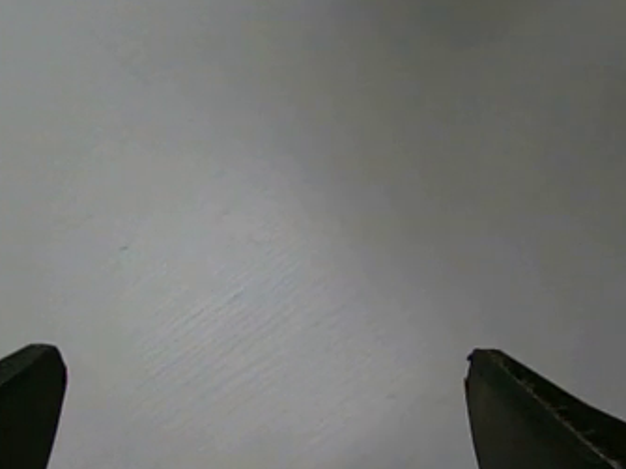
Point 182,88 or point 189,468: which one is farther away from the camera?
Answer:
Point 182,88.
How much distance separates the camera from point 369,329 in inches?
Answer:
16.2 inches.
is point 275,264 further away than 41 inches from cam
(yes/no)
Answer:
No.
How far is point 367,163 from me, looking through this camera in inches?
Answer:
17.4 inches.
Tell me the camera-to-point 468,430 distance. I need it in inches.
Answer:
15.6 inches.
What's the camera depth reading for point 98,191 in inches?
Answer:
17.2 inches.
